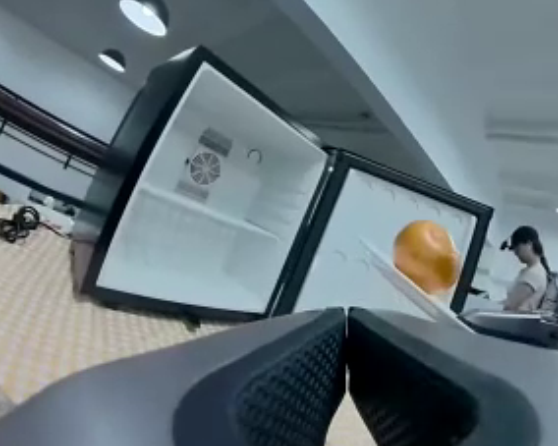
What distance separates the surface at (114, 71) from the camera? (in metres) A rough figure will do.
4.12
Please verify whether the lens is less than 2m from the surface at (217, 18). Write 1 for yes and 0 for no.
0
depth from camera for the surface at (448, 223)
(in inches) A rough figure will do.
25
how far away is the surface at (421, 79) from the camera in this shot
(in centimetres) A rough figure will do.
230
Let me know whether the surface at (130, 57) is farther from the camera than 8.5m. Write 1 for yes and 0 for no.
0
